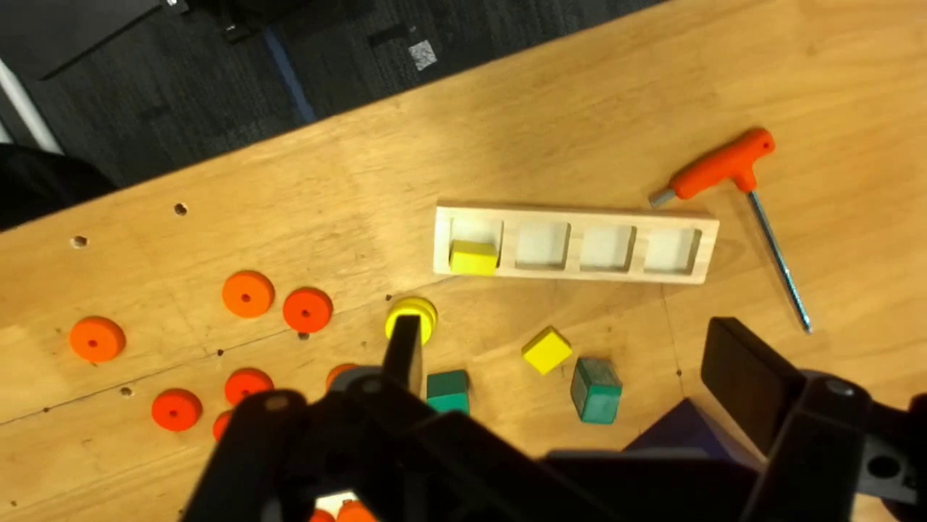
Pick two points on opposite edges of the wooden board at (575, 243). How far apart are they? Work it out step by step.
Real size ~ 21.4 cm
Edge pixels: (434, 238), (712, 248)
Size in the image = sqrt((712 - 434)**2 + (248 - 238)**2) = 278 px
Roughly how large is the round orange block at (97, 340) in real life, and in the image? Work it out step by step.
Real size ~ 3.7 cm
Edge pixels: (78, 321), (114, 357)
Size in the image = sqrt((114 - 78)**2 + (357 - 321)**2) = 51 px
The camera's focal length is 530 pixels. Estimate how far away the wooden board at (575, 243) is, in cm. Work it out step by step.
Depth = focal length * real size / size in the image = 530 * 21.4 / 278 = 40.8 cm
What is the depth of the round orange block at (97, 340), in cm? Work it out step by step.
Depth = focal length * real size / size in the image = 530 * 3.7 / 51 = 38.5 cm
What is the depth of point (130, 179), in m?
1.293
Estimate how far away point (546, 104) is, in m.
0.373
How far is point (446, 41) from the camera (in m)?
1.200
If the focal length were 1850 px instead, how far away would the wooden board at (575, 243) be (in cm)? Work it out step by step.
Depth = focal length * real size / size in the image = 1850 * 21.4 / 278 = 142.4 cm
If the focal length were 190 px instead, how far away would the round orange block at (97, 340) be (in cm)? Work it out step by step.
Depth = focal length * real size / size in the image = 190 * 3.7 / 51 = 13.8 cm
